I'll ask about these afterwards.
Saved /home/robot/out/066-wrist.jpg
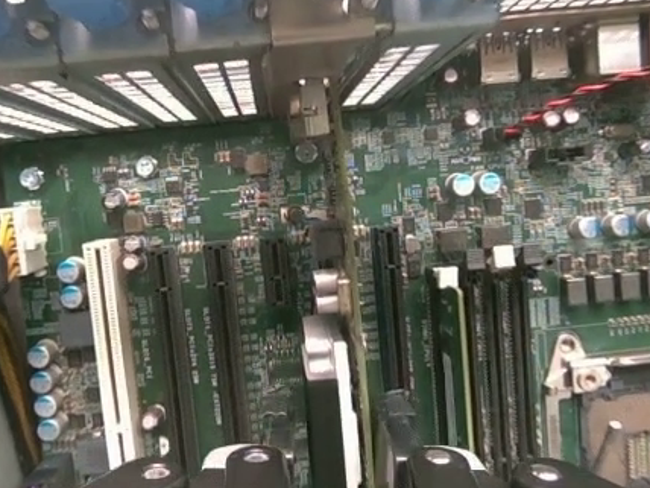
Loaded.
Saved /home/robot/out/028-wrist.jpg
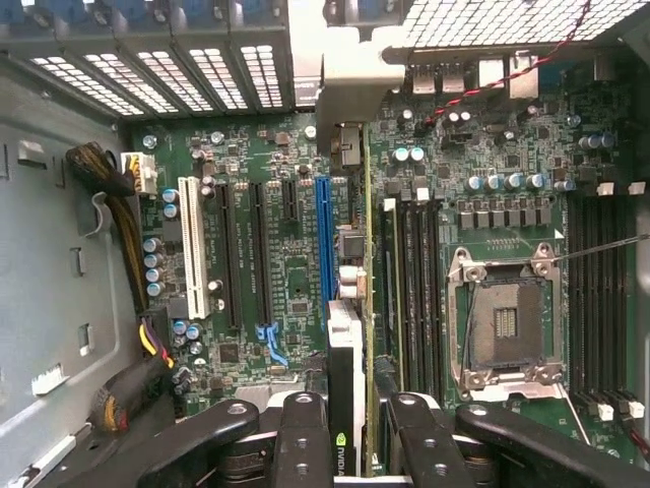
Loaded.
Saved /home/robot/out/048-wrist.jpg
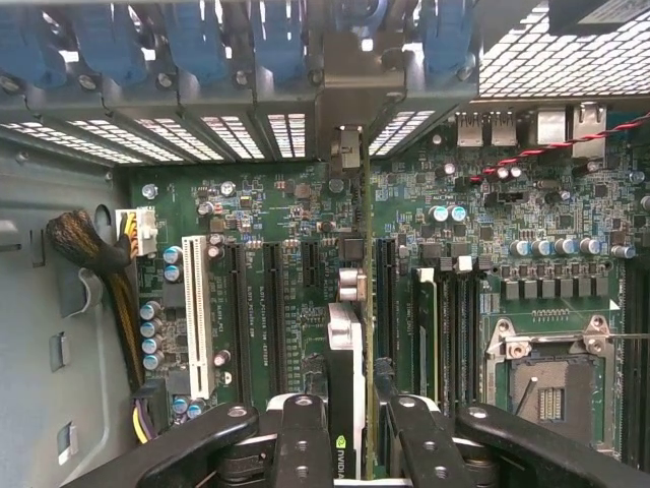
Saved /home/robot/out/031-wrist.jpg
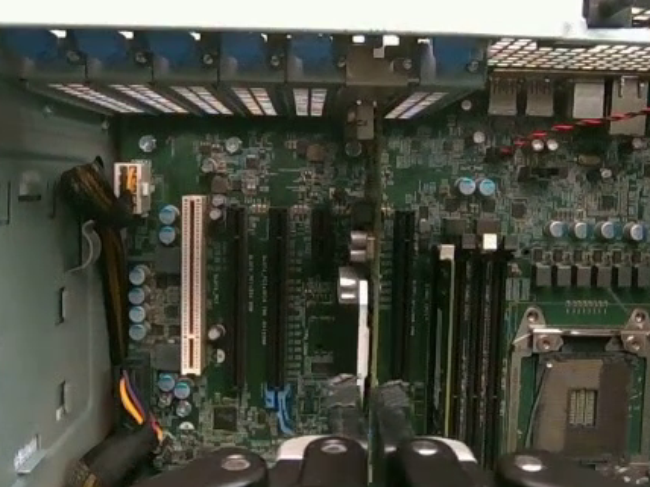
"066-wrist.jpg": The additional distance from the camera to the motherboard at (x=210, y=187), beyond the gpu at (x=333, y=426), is 63 millimetres.
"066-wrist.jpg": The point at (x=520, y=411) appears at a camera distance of 231 millimetres.
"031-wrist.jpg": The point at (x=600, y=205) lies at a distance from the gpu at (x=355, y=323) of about 150 millimetres.
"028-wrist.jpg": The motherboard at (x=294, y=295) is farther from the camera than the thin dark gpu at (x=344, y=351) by 130 millimetres.
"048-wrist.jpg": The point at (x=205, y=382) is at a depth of 210 millimetres.
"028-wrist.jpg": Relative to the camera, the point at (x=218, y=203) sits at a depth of 246 millimetres.
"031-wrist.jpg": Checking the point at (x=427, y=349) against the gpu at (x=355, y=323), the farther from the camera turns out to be the point at (x=427, y=349).
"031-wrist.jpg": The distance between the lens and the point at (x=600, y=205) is 299 millimetres.
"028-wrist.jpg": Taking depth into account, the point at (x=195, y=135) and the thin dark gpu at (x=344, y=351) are 182 millimetres apart.
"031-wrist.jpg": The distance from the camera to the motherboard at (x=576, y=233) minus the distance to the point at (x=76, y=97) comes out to 71 millimetres.
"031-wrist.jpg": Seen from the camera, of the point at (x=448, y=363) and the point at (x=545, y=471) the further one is the point at (x=448, y=363).
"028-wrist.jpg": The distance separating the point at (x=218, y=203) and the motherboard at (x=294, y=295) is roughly 75 millimetres.
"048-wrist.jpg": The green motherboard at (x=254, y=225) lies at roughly 218 millimetres from the camera.
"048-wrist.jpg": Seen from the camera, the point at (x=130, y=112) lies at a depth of 113 millimetres.
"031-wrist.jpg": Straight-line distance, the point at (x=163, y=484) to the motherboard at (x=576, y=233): 251 millimetres.
